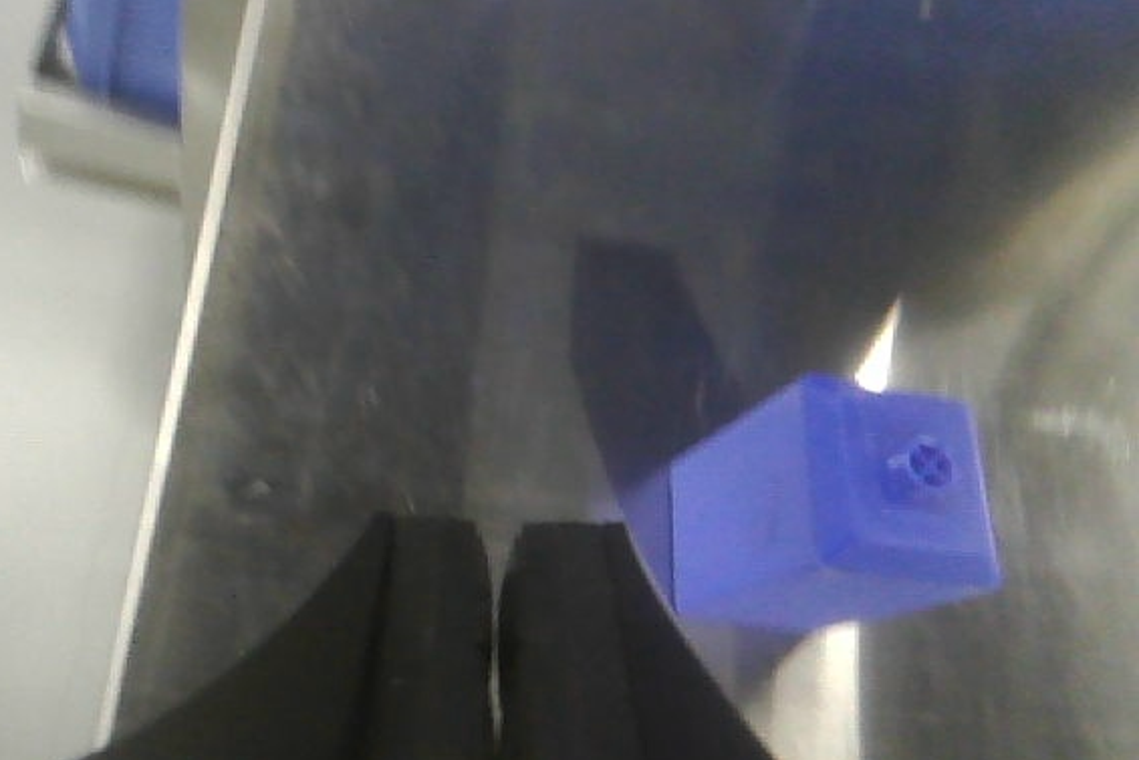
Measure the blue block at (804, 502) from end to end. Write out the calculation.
Real size ≈ 7.7 cm
Opposite edges: (671, 525), (983, 473)
Size in pixels = √((983 − 671)² + (525 − 473)²) = 316 px
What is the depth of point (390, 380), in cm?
27.3
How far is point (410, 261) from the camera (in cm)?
29.0
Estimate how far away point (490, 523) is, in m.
0.263
